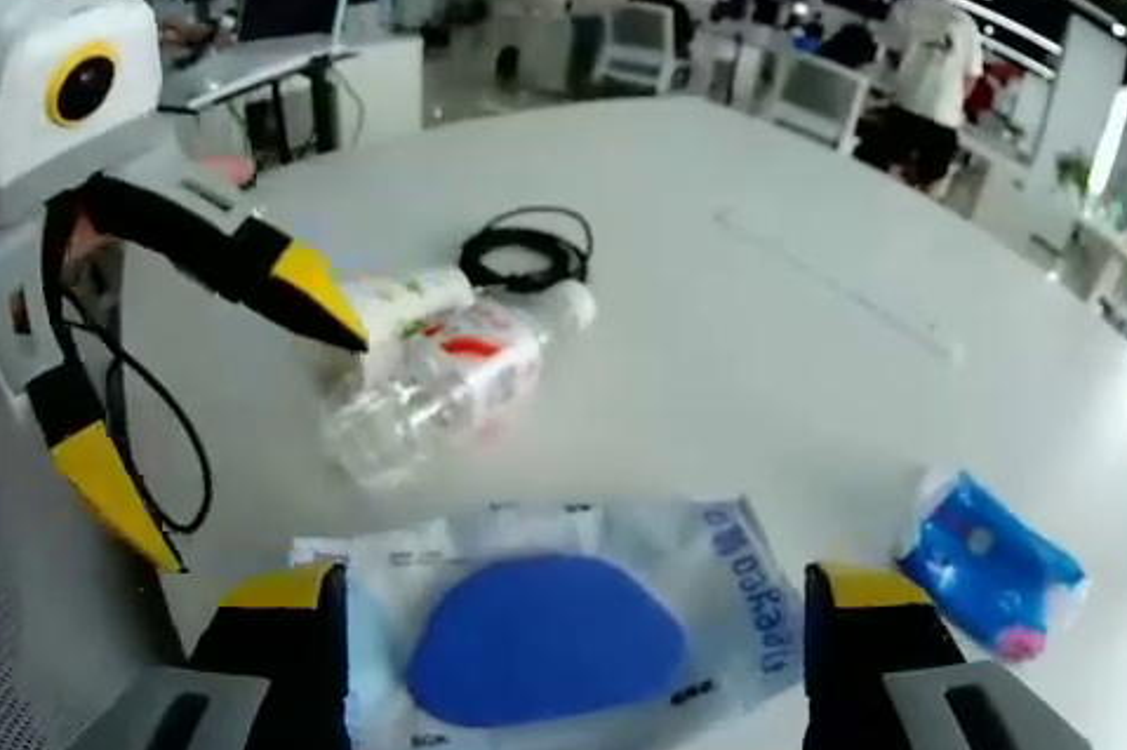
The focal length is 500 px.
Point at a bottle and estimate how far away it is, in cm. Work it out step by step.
Location: (476, 360)
Edges: (427, 327), (492, 419)
Apparent size = √((492 - 427)² + (419 - 327)²) = 113 px
Physical size ≈ 5.9 cm
Depth = focal length · physical size / apparent size = 500 · 5.9 / 113 = 26.1 cm
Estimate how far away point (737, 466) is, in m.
0.267
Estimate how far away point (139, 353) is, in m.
0.285
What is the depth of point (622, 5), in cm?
241.1
